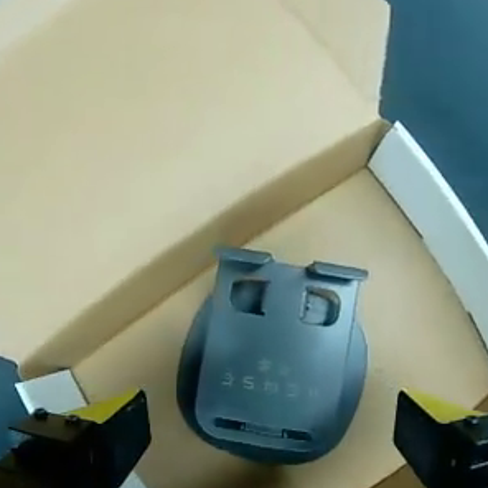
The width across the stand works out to 87 mm.
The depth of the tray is 153 mm.
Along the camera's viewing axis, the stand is 145 mm out.
